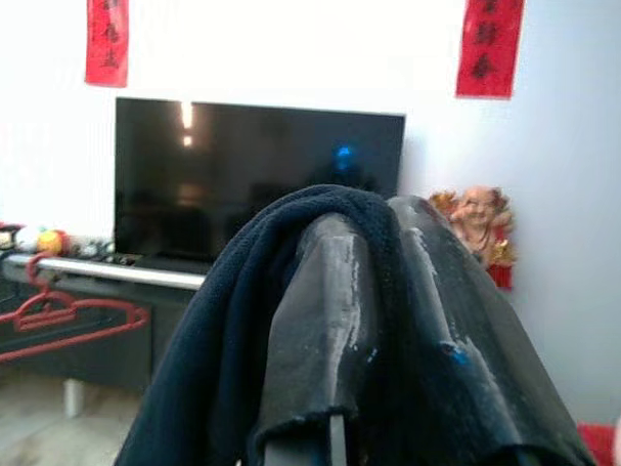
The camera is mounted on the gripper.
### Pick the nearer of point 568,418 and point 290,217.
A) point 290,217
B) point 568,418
B) point 568,418

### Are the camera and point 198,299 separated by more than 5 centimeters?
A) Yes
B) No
A) Yes

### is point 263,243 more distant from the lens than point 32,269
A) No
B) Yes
A) No

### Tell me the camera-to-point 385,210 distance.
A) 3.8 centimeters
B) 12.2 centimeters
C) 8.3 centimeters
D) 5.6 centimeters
C) 8.3 centimeters

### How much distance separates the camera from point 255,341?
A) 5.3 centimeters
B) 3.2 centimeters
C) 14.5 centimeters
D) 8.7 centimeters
D) 8.7 centimeters

